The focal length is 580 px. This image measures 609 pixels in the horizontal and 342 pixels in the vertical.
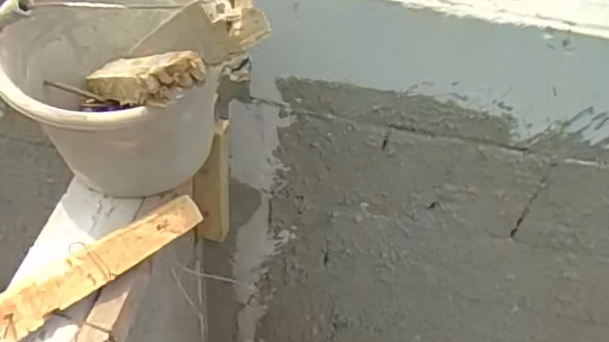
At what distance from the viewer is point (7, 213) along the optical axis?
3.999ft

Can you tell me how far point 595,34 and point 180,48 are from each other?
0.51 m

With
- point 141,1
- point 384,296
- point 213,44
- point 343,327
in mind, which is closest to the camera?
point 213,44

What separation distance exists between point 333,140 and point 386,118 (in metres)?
0.09

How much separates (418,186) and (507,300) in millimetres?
358

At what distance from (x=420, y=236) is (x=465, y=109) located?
29.2 cm

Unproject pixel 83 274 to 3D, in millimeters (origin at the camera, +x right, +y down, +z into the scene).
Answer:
(-230, 108, 598)

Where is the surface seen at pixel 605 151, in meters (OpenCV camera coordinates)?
(0.431, -0.027, 0.832)

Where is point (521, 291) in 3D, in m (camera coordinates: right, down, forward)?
(0.410, 0.228, 1.091)

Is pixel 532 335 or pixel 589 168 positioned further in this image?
pixel 532 335

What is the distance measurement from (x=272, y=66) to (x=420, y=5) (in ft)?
0.79

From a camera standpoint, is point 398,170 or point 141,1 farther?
point 398,170

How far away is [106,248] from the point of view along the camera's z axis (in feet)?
1.99

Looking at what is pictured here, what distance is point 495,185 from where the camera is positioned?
0.91 meters

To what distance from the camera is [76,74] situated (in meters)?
0.74

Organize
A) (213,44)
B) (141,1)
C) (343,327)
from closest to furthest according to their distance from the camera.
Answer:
(213,44)
(141,1)
(343,327)

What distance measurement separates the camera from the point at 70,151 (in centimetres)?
64.9

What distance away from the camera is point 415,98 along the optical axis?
825 mm

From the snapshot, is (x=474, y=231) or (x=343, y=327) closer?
(x=474, y=231)

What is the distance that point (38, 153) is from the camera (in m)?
1.06

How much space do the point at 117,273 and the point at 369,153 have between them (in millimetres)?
439

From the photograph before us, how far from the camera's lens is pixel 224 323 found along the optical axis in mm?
1402

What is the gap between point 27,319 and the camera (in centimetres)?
57.6
